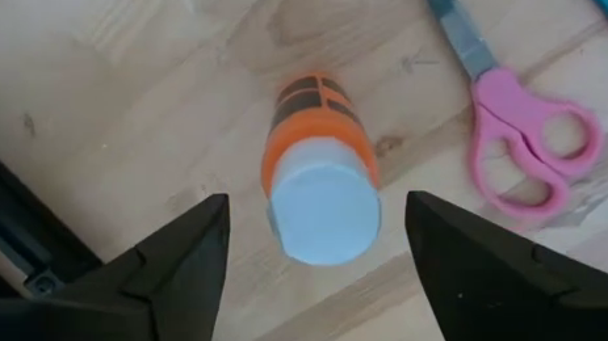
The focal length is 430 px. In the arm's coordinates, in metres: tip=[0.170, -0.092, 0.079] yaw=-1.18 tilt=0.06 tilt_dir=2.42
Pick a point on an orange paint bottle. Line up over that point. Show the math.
Orange paint bottle: pixel (319, 175)
Going straight down, the gripper lands at: (314, 205)
Offset right in the image: about 0.001 m
Offset up in the image: about 0.011 m
Image right, in the arm's axes = (cos(yaw), sin(yaw)) = (cos(-1.18), sin(-1.18)) = (0.381, -0.925)
Image up, in the arm's axes = (-sin(yaw), cos(yaw)) = (0.925, 0.381)
Move = offset right * image right + offset up * image up = 0.001 * (0.381, -0.925) + 0.011 * (0.925, 0.381) = (0.011, 0.003) m
New position = tip + move = (0.170, -0.092) + (0.011, 0.003) = (0.181, -0.089) m
Distance to move = sqrt(0.011^2 + 0.003^2) = 0.011 m
Already lined up (within 0.02 m)? 0.011 < 0.02, so yes
